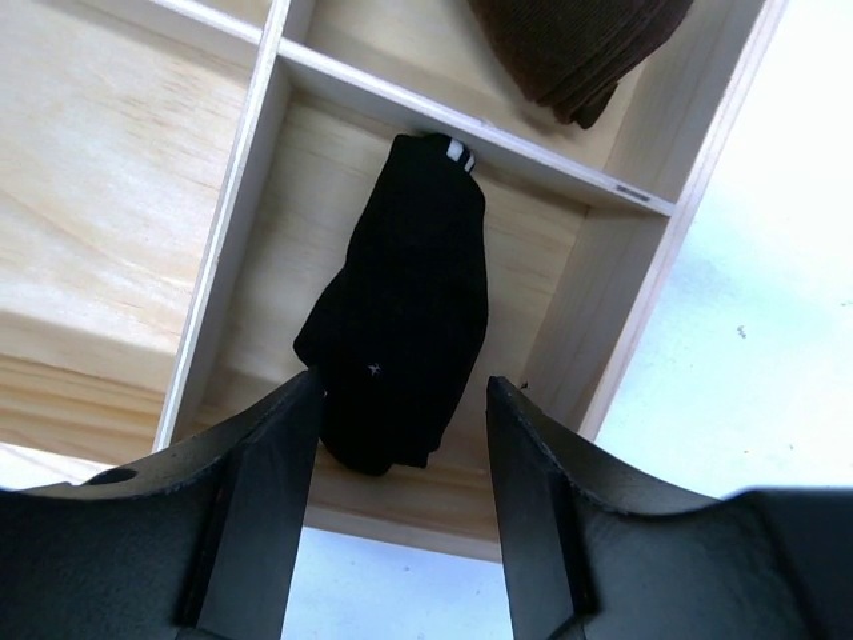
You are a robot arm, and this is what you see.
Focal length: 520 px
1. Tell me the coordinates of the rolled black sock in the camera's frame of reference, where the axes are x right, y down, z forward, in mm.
(-6, -5, 148)
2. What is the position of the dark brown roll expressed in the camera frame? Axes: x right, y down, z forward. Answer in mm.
(38, -65, 122)
